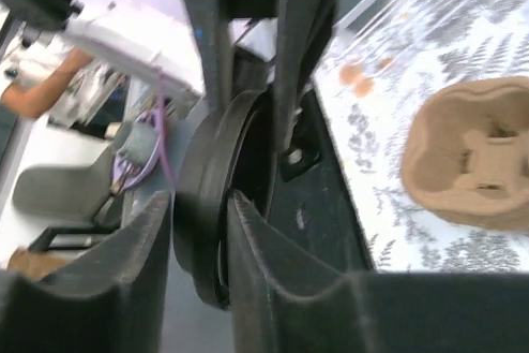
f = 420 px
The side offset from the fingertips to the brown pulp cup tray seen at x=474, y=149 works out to 8.9 inches right.
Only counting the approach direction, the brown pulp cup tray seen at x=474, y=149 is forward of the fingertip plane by 5.4 inches.
